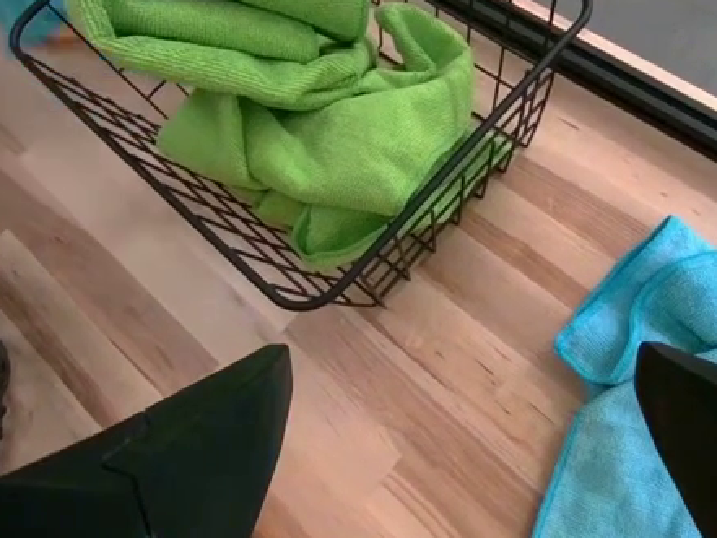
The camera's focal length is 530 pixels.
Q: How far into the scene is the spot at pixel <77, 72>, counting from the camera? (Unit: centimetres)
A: Somewhere near 51.2 centimetres.
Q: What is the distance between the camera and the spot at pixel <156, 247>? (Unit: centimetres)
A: I'd estimate 42.9 centimetres.
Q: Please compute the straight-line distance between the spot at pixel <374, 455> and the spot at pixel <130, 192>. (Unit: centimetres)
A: roughly 29.0 centimetres
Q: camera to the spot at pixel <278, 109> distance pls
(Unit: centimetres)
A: About 32.6 centimetres from the camera.
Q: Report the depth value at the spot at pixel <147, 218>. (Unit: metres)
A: Somewhere near 0.440 metres.
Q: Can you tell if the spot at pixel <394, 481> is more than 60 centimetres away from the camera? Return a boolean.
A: False
